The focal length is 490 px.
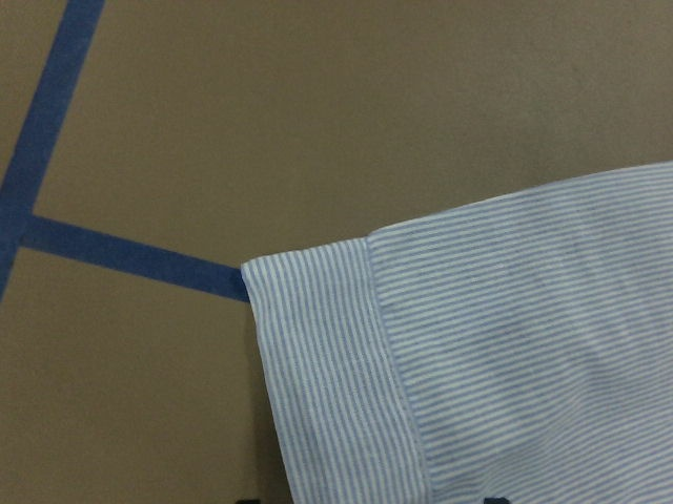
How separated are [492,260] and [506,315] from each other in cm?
2.0

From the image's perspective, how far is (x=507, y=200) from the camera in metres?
0.186

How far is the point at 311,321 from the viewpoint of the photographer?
0.156 meters

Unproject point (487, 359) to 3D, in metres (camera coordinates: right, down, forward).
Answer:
(0.051, 0.036, 0.166)

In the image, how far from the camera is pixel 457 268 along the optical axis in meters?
0.174

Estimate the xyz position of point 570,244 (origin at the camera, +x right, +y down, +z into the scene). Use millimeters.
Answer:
(90, -4, 189)

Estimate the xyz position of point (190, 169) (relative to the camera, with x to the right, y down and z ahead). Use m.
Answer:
(-0.047, -0.027, 0.156)

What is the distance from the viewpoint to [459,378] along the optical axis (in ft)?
0.529

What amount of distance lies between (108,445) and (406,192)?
125 millimetres

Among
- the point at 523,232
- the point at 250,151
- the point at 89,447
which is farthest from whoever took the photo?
the point at 523,232

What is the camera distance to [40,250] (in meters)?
0.142

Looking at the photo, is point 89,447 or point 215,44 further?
point 215,44

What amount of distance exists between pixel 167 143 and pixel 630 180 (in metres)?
0.183

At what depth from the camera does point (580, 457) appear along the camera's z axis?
0.179 metres

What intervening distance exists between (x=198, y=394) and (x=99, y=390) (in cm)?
2.8

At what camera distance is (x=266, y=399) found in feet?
0.513

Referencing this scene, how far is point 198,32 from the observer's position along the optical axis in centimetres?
16.1

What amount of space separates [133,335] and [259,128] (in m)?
0.077

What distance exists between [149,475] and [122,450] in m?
0.011

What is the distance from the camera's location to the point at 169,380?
14.9 cm

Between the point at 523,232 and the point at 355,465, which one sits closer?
the point at 355,465

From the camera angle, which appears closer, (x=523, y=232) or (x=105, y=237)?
(x=105, y=237)

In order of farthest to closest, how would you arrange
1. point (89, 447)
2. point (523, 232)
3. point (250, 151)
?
point (523, 232) → point (250, 151) → point (89, 447)
